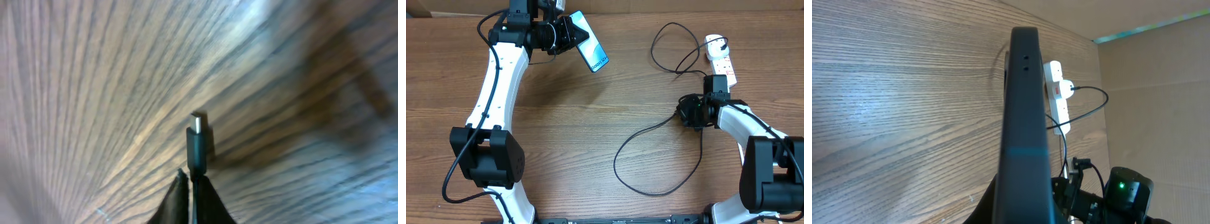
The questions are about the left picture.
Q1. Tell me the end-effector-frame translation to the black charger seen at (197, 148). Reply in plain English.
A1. About 0.0 inches to the right, 0.6 inches up and 0.3 inches forward.

